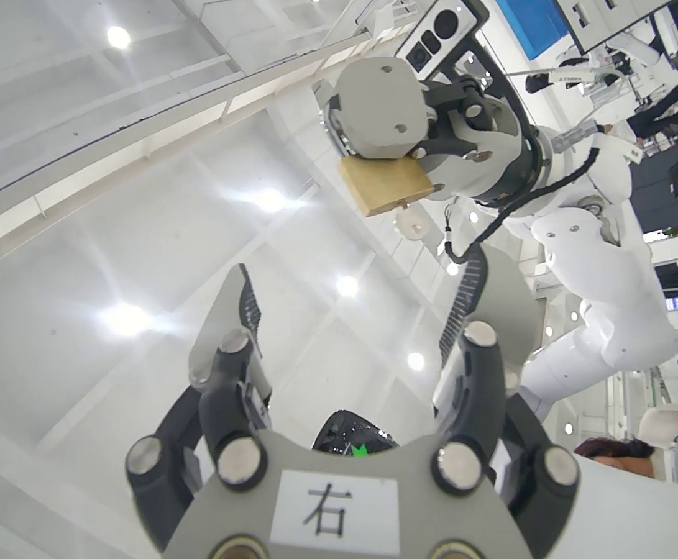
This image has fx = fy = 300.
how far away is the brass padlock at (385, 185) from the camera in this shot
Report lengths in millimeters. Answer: around 152 mm
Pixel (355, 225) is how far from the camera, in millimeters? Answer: around 3911 mm
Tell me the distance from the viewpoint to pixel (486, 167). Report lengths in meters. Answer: around 0.190 m
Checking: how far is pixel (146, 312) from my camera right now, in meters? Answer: around 2.714 m
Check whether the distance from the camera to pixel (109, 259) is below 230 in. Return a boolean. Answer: true
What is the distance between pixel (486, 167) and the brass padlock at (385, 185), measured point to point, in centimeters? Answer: around 8.6 cm
